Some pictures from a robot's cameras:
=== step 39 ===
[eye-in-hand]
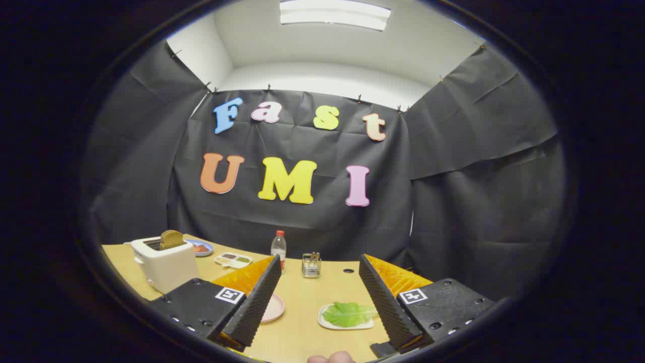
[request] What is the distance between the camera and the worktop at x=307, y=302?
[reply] 358 mm
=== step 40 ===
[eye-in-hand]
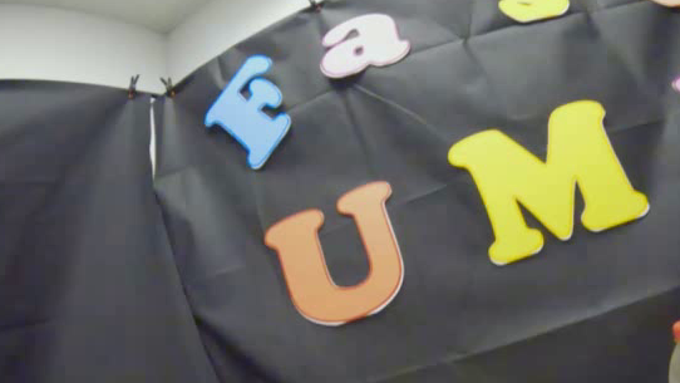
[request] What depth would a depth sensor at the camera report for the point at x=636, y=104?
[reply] 703 mm
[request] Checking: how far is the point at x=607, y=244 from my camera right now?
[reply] 678 mm
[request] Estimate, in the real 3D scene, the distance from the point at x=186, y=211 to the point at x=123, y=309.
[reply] 321 mm
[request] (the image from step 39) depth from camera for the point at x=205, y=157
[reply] 897 mm
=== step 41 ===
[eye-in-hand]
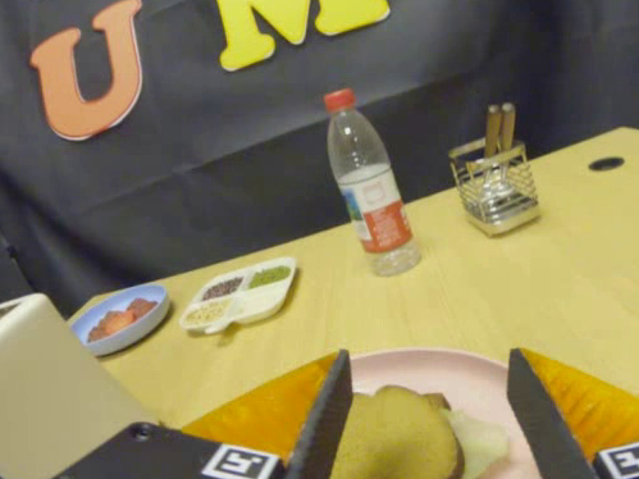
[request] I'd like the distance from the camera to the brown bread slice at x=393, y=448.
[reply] 169 mm
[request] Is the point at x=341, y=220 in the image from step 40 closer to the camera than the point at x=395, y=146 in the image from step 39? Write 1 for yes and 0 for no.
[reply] 1
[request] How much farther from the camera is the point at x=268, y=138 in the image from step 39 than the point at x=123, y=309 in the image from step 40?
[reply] 222 mm
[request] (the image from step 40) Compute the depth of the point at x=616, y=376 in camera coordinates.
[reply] 590 mm
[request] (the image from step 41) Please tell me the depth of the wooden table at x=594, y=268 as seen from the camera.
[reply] 309 mm
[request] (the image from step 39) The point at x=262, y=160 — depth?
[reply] 995 mm
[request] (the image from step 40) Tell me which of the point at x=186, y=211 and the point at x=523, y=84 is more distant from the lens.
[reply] The point at x=186, y=211
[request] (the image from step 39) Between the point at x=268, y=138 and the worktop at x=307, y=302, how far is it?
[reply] 1074 mm
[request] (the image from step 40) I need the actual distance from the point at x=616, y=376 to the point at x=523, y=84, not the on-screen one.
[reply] 751 mm
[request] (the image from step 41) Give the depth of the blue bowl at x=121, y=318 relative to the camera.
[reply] 599 mm
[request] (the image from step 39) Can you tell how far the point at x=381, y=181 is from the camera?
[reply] 1075 mm
